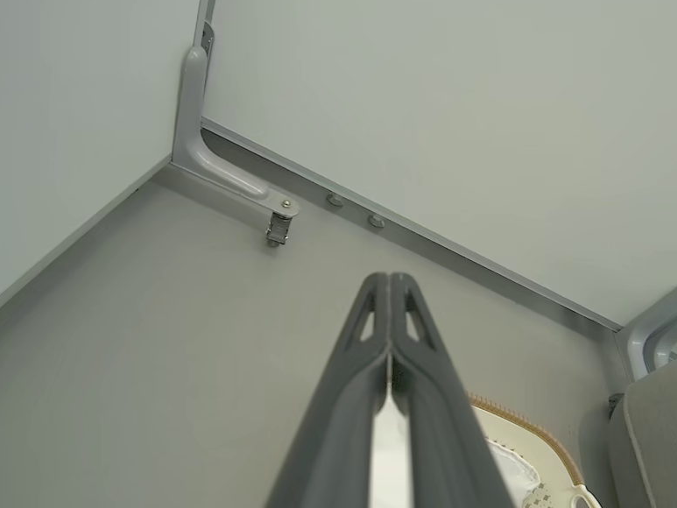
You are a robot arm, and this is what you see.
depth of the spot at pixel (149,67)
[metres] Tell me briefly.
It's 0.565 m away.
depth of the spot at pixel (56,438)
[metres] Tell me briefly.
It's 0.467 m away.
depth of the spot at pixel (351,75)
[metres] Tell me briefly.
It's 0.729 m away.
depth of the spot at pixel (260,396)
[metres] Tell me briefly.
It's 0.582 m away.
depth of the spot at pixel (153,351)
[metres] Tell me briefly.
It's 0.577 m away.
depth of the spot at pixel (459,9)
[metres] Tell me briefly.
It's 0.634 m away.
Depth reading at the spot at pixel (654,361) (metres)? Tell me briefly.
Estimated at 0.842 m.
